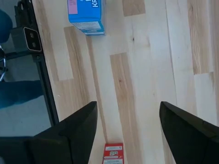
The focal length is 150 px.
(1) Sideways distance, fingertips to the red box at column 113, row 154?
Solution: Just about 1.6 centimetres left.
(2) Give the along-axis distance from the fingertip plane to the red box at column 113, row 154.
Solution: 13.8 centimetres in the pointing direction.
